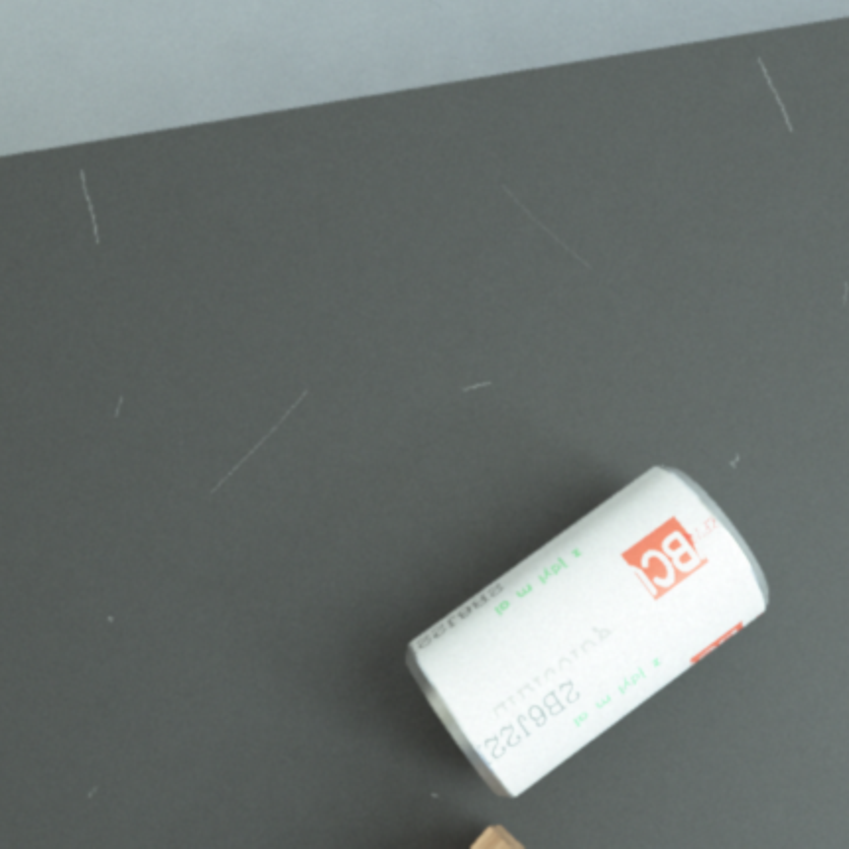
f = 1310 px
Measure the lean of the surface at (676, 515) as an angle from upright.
73°
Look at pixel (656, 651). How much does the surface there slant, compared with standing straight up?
44°
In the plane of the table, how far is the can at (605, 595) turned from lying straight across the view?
35°
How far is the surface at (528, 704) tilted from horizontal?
23°
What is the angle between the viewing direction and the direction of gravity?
18°
